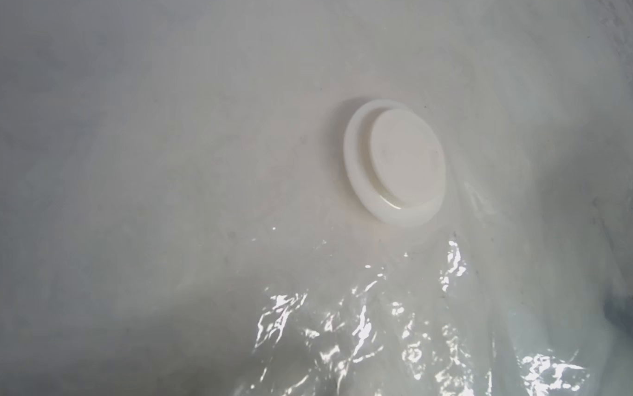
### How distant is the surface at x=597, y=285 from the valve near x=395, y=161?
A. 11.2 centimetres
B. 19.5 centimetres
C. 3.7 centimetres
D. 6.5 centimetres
B.

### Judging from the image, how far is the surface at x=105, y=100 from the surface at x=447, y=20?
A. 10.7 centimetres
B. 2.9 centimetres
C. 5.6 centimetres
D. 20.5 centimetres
D.

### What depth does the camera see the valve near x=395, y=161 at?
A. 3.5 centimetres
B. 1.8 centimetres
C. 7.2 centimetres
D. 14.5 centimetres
D.

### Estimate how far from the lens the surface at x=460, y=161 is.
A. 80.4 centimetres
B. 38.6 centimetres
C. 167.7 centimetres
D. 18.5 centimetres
D.

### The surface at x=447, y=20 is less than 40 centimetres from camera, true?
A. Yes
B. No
A.

